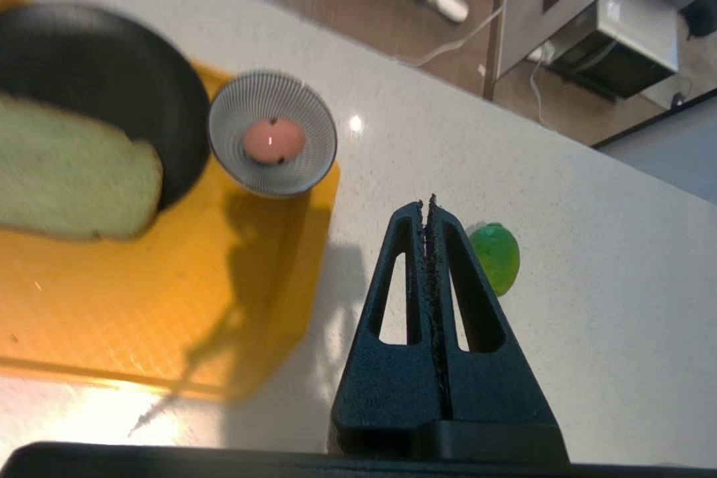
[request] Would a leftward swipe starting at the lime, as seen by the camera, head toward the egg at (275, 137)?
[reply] yes
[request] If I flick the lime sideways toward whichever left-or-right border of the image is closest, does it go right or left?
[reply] right
